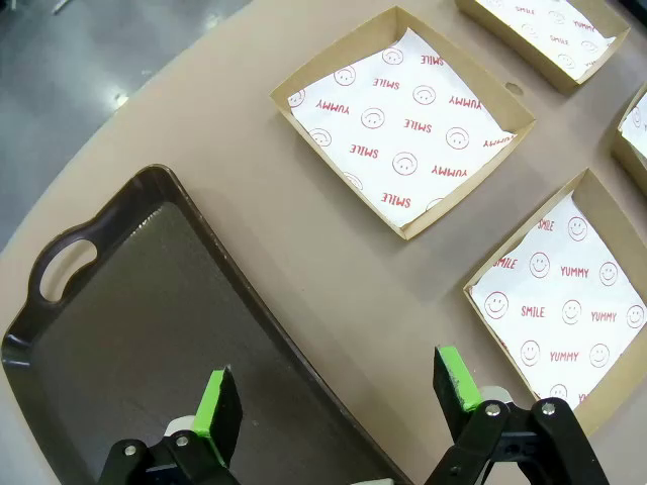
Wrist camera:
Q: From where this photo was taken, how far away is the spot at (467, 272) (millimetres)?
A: 236
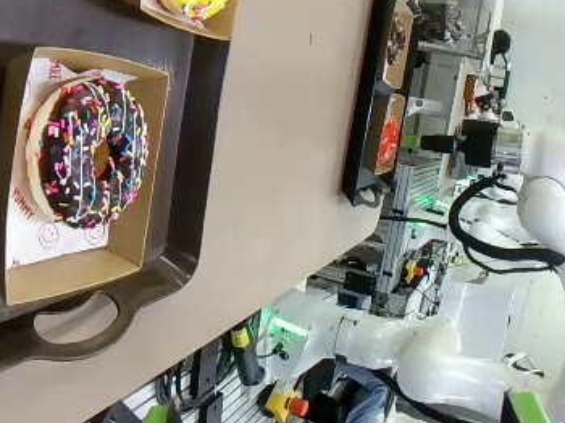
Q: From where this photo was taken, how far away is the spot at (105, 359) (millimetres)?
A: 463
